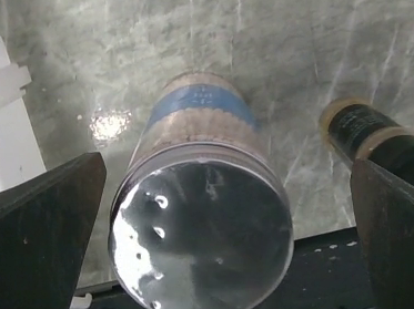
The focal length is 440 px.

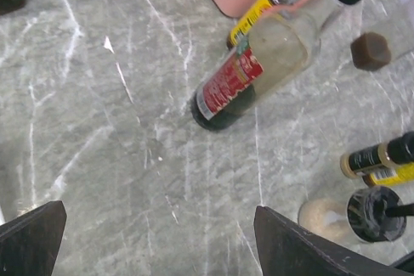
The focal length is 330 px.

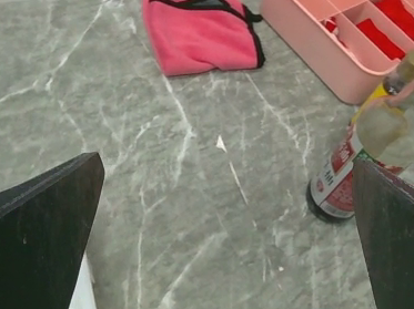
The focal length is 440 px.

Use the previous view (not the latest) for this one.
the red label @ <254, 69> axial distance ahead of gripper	0.19 m.
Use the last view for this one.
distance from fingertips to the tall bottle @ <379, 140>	0.25 m.
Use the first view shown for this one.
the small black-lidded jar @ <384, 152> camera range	0.19 m.
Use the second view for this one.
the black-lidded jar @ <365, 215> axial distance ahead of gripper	0.11 m.
